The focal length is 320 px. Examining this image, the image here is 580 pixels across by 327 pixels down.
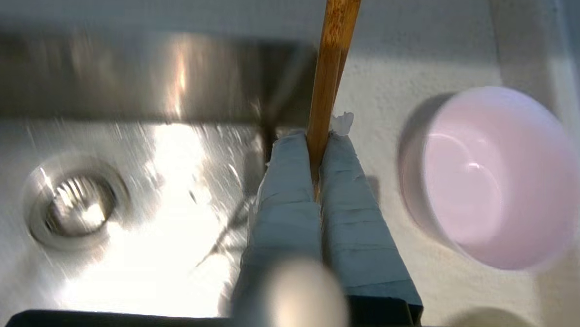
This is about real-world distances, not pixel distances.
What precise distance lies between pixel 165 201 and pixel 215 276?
0.118m

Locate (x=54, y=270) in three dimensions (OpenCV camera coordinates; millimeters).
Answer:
(-290, 131, 378)

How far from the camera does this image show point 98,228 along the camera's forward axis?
1.295ft

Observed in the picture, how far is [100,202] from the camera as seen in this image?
0.400 meters

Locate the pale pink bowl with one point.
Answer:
(491, 176)

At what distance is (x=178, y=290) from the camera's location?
398mm

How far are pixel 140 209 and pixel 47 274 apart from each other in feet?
0.428

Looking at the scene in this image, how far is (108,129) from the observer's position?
1.352 ft

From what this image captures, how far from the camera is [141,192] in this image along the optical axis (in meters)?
0.412

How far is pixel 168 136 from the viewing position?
42.7 cm

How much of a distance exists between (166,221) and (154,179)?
0.058 meters

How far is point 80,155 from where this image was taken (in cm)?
40.3

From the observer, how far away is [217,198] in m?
0.426

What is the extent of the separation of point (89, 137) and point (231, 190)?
0.653 feet

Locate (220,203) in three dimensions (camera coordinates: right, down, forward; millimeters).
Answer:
(-94, 54, 426)
